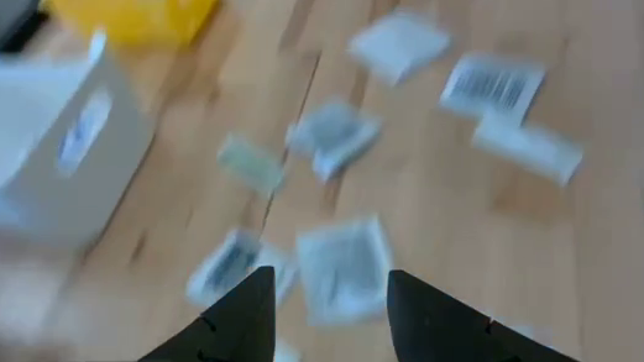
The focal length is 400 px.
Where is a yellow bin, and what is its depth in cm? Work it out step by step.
Pixel: (142, 16)
Opposite edges: (62, 17), (208, 17)
Apparent span = 208 - 62 = 146 px
Actual span ≈ 14.3 cm
Depth = focal length · actual span / apparent span = 400 · 14.3 / 146 = 39.2 cm
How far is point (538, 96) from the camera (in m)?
0.261
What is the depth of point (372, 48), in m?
0.320
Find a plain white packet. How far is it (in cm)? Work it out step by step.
Pixel: (343, 251)
Opposite edges: (339, 225), (355, 320)
Apparent span = √((355 - 339)² + (320 - 225)²) = 96 px
Actual span ≈ 5.8 cm
Depth = focal length · actual span / apparent span = 400 · 5.8 / 96 = 24.2 cm
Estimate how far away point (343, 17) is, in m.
0.349
